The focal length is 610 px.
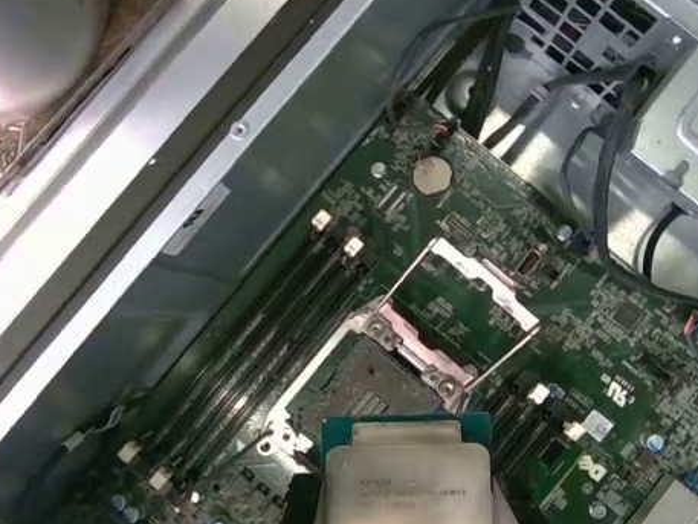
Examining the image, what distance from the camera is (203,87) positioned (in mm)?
348

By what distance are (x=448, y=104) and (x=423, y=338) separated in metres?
0.130

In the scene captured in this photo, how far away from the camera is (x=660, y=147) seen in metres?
0.228

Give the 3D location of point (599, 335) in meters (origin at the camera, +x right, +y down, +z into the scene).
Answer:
(0.128, 0.037, 0.303)

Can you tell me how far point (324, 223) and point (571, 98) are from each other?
0.153 meters

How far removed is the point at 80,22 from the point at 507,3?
0.224 metres

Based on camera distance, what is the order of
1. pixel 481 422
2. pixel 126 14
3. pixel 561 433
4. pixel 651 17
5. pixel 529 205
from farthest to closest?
pixel 126 14 > pixel 529 205 > pixel 561 433 > pixel 651 17 > pixel 481 422

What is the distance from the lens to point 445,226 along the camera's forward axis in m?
0.312

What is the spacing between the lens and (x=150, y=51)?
352 mm

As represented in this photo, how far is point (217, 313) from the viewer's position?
317 millimetres

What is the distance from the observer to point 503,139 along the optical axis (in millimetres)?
329

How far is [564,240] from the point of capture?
308 millimetres

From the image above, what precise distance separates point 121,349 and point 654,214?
273mm

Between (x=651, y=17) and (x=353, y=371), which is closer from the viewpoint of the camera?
(x=651, y=17)

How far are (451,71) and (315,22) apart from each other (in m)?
0.180

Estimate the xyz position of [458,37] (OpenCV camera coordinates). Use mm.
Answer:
(61, -124, 333)

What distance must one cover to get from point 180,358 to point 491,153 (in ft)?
0.630

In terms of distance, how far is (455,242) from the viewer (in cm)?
31.2

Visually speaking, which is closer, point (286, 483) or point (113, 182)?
point (286, 483)

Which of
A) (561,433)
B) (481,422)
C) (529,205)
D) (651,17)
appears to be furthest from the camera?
(529,205)

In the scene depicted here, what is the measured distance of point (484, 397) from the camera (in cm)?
30.4

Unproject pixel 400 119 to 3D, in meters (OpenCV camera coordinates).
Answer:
(0.027, -0.074, 0.317)

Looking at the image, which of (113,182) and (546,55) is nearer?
(546,55)
